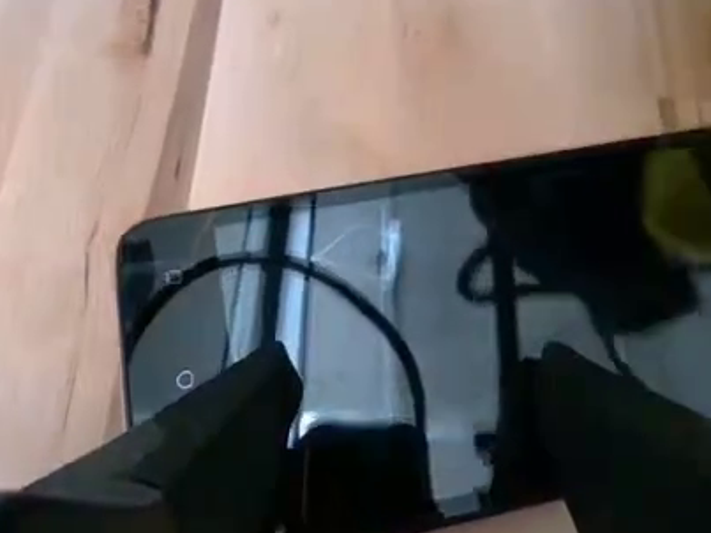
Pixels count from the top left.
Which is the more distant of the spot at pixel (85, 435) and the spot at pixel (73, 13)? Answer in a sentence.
It would be the spot at pixel (73, 13).
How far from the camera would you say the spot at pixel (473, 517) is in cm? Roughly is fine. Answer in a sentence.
Its depth is about 10 centimetres.
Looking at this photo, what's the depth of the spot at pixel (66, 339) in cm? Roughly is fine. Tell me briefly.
About 12 centimetres.
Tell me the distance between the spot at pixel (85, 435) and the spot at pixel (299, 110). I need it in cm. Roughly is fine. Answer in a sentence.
It comes to 9 centimetres.
